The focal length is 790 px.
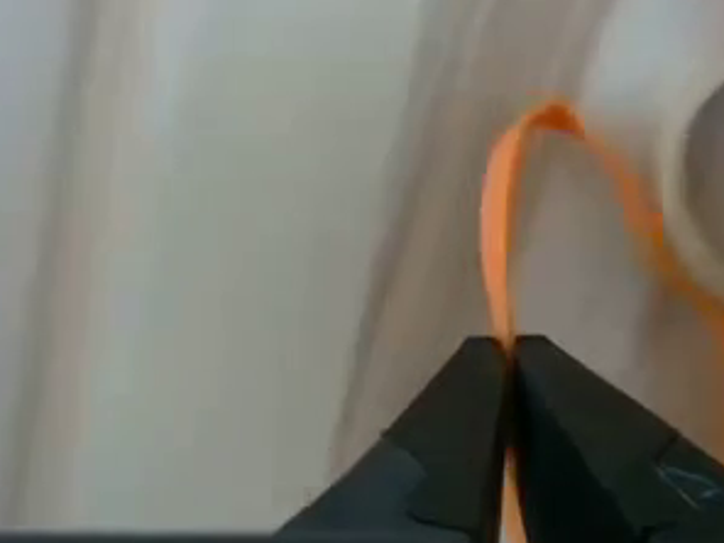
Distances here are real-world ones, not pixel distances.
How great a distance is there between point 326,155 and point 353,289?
0.072 feet

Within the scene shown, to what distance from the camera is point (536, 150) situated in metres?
0.119

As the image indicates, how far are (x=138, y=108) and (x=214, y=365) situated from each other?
0.043 meters

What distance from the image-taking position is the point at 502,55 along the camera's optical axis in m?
0.118

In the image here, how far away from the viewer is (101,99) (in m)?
0.131

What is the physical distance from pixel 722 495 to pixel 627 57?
0.074 metres

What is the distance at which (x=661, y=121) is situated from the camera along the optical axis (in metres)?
0.115

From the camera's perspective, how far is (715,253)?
0.380 feet

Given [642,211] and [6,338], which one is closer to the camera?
[642,211]

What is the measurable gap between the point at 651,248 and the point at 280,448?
0.223 ft

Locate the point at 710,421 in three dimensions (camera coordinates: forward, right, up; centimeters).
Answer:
(12.0, 5.4, -2.3)

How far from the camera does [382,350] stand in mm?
129

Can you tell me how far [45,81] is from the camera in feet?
0.435

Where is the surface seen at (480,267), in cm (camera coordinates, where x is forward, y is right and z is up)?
(12.3, 1.9, 0.1)

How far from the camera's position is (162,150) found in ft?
0.428
